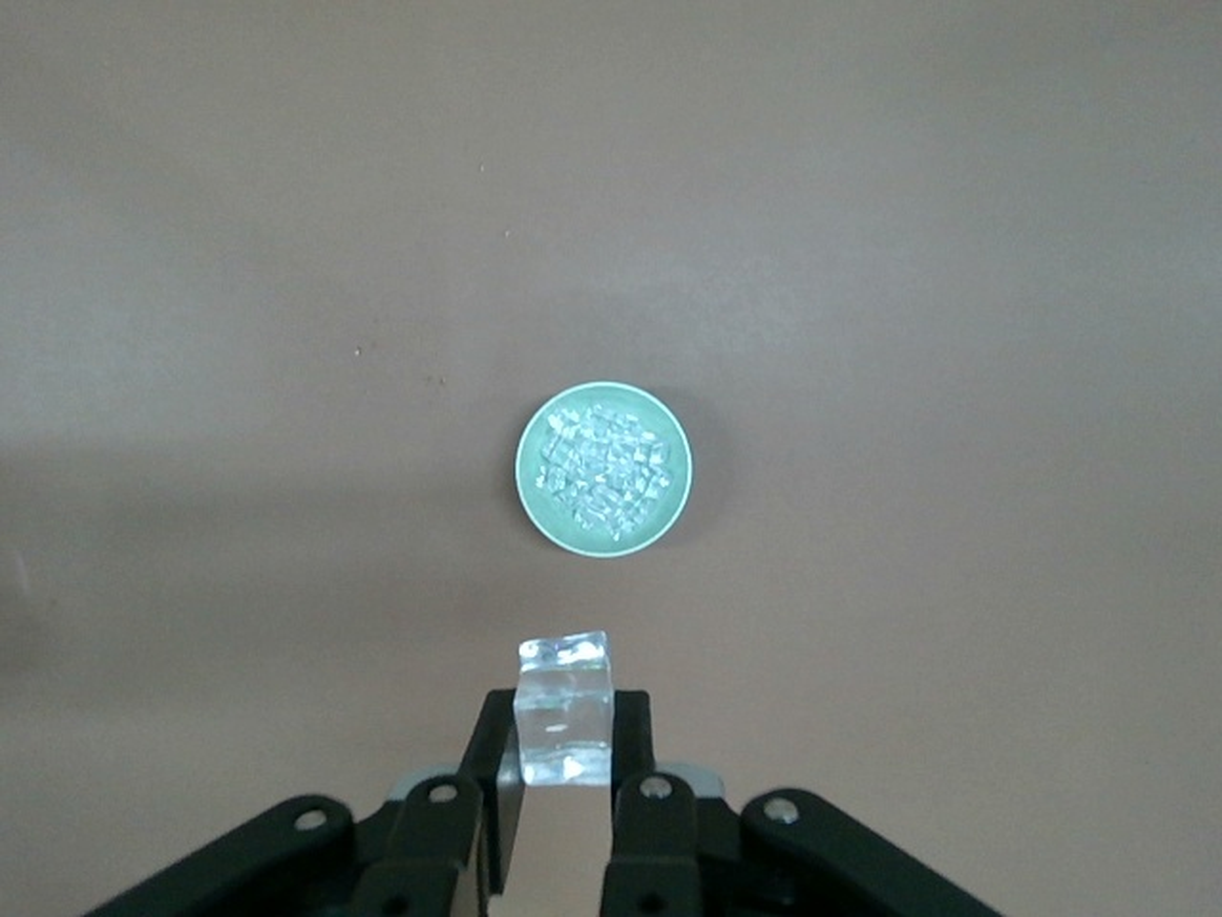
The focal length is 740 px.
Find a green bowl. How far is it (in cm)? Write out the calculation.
Location: (592, 543)
Endpoints: (516, 469), (692, 469)
Size in pixels = 692 - 516 = 176 px
Physical size: about 13.6 cm
Distance = focal length * physical size / size in pixels = 740 * 13.6 / 176 = 57.2 cm
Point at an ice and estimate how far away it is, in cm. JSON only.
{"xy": [566, 696], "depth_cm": 15.1}
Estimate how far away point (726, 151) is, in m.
0.59
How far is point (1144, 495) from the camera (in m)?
0.63
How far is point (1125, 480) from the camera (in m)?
0.63
